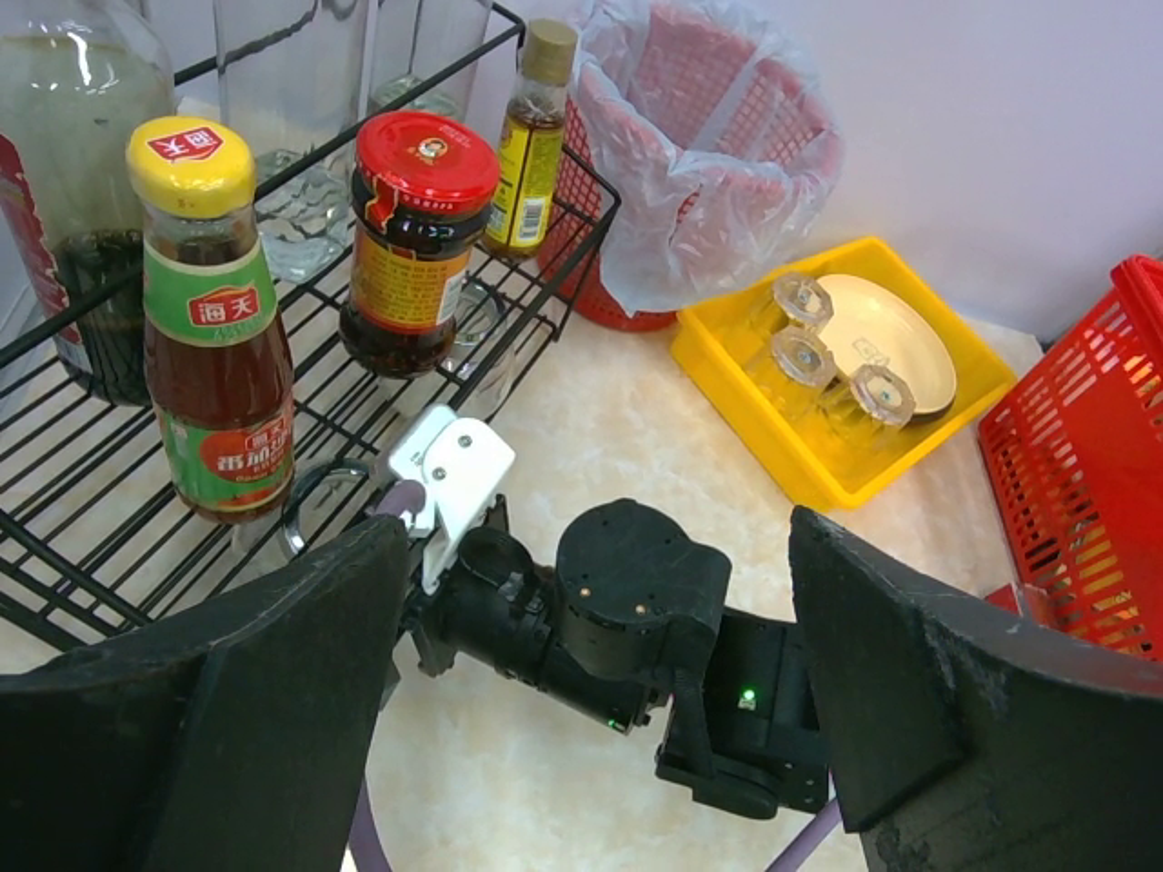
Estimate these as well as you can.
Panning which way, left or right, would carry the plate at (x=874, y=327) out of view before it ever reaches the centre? Left
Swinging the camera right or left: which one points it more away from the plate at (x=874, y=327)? Left
